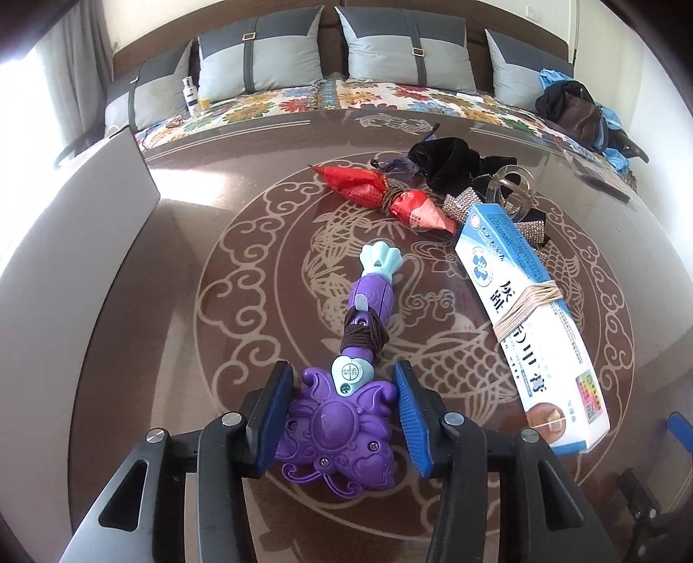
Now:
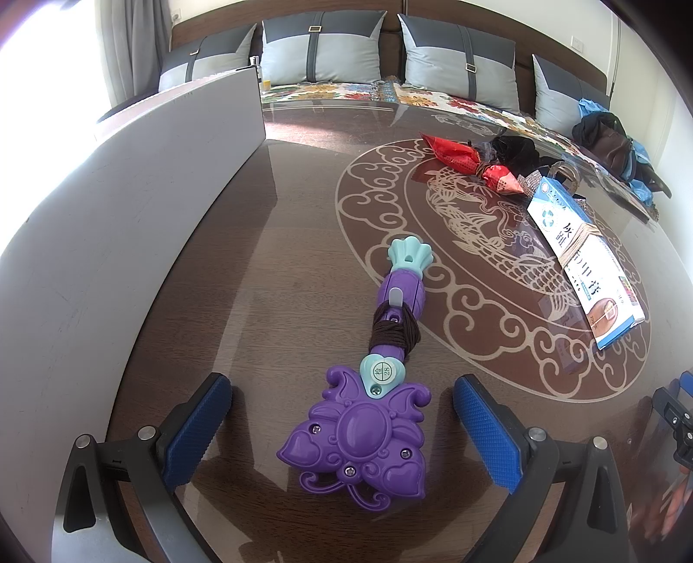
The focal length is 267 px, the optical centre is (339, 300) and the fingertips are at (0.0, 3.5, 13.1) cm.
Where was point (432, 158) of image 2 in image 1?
[331, 191]
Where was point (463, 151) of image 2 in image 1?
[363, 179]
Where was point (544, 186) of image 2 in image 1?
[474, 220]
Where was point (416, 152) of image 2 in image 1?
[313, 185]
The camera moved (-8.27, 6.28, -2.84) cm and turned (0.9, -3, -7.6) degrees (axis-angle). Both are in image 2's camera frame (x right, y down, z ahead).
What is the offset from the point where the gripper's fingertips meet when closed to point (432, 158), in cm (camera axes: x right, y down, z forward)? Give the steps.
Match in image 1: (331, 191)
Lens distortion: too large to triangulate
Depth by eye ≈ 24.7 cm
Right of the camera ≈ 10.1 cm
Down from the camera ≈ -15.4 cm
Offset = (right, down, depth) − fingertips = (10.1, -15.4, 24.7) − (0.0, 3.5, 13.1) = (10.1, -18.9, 11.6) cm
Would closing now pinch that exact spot? no
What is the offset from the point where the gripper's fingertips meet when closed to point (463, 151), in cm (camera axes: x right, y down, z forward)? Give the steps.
Match in image 1: (363, 179)
Lens distortion: too large to triangulate
Depth by eye ≈ 21.1 cm
Right of the camera ≈ 12.1 cm
Down from the camera ≈ -14.6 cm
Offset = (right, down, depth) − fingertips = (12.1, -14.6, 21.1) − (0.0, 3.5, 13.1) = (12.1, -18.1, 8.0) cm
Would closing now pinch that exact spot? no
